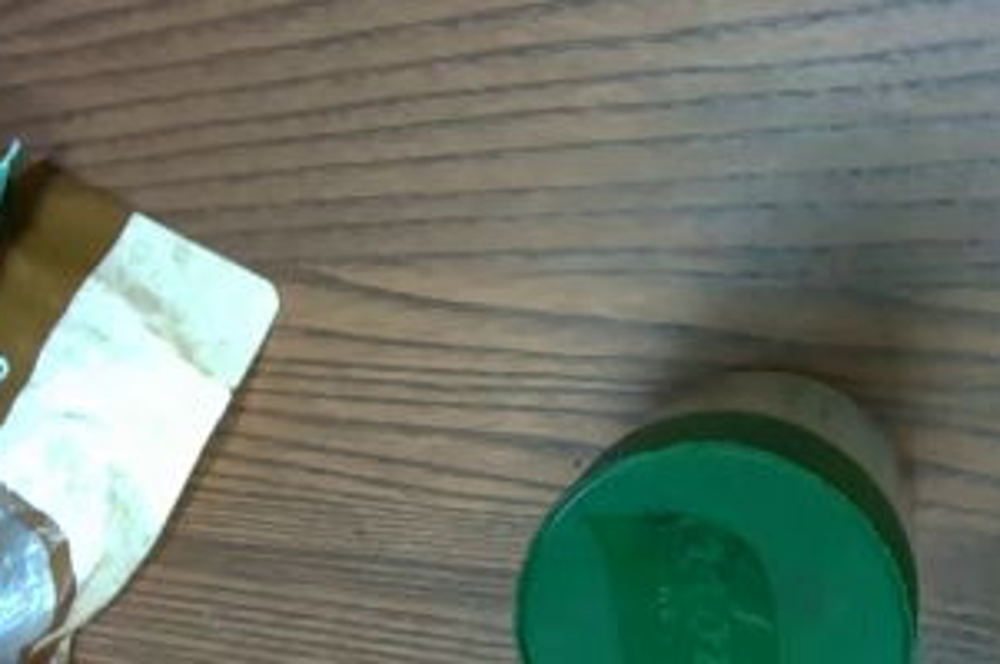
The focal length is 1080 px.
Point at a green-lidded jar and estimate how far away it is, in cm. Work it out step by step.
Position in the image: (722, 569)
Endpoints: (519, 595), (915, 595)
Size in pixels = 915 − 519 = 396 px
True size ≈ 6.3 cm
Depth = focal length × true size ÷ size in pixels = 1080 × 6.3 ÷ 396 = 17.2 cm
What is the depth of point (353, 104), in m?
0.253
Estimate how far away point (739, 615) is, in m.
0.170
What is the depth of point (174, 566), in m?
0.293
